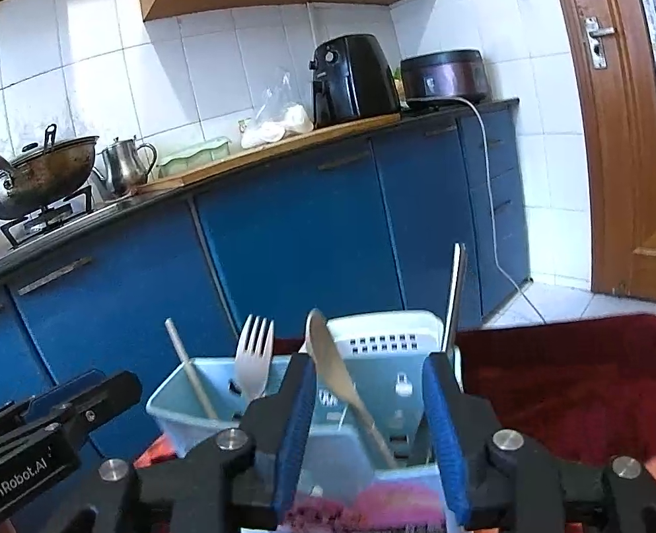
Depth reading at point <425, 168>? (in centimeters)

108.8 centimeters.

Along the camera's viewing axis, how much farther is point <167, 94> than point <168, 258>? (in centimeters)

39.9 centimeters.

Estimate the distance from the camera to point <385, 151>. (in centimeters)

99.1 centimeters.

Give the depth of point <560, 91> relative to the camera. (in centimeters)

117.7 centimeters.

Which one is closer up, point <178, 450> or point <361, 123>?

Point <178, 450>.

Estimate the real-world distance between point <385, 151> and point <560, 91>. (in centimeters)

77.8 centimeters.

